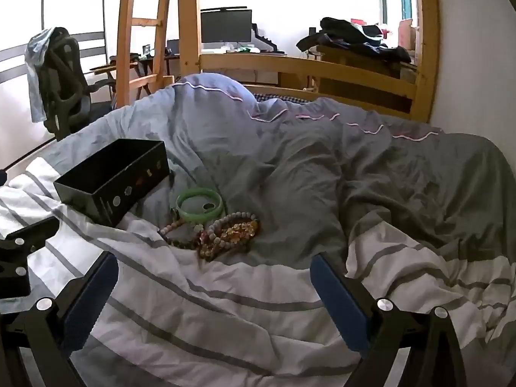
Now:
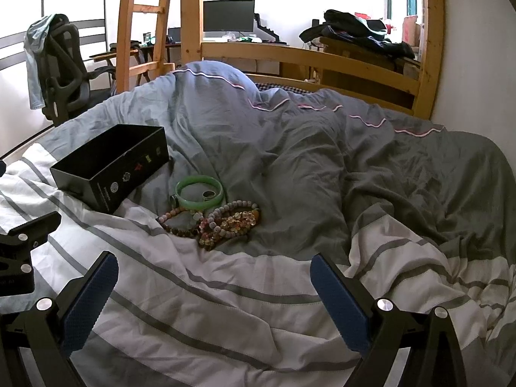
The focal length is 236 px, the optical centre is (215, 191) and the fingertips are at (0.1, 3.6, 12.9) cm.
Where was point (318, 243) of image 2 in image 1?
[315, 252]
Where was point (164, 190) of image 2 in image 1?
[165, 203]
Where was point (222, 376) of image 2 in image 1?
[223, 382]
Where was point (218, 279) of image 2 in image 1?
[218, 289]
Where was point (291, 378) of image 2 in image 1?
[290, 383]
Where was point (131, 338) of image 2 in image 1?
[134, 347]
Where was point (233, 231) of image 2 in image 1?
[232, 241]
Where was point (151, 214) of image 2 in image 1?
[153, 227]
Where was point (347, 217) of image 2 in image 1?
[344, 225]
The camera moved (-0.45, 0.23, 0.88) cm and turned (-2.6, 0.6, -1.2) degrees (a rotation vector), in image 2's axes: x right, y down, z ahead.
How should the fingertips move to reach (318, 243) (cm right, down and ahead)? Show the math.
Same point in image 1: (315, 252)
Lens distortion: too large to triangulate
Depth by eye ≈ 23.9 cm
Right of the camera ≈ 11.5 cm
Down from the camera ≈ 5.8 cm
From the fingertips = (right, down, depth) − fingertips = (11.5, 5.8, 23.9) − (0.1, 3.6, 12.9) = (11.4, 2.2, 11.0) cm
Is that point where the fingertips would close? no
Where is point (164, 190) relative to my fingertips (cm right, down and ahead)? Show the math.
Same point in image 1: (165, 203)
Lens distortion: small
With the camera's turn undone = (165, 203) rotated by (2.6, -0.6, 1.2) degrees = (162, 191)
Disparity in x = 162 − 164 = -2 px, too small to triangulate
Depth by eye ≈ 34.9 cm
Right of the camera = (x − centre x) × depth / focal length = (164 − 215) × 34.9 / 236 = -7.5 cm
Down from the camera = (y − centre y) × depth / focal length = (190 − 191) × 34.9 / 236 = -0.1 cm
From the fingertips = (right, down, depth) − fingertips = (-7.5, -0.1, 34.9) − (0.1, 3.6, 12.9) = (-7.6, -3.7, 22.0) cm
Is that point where the fingertips would close? no
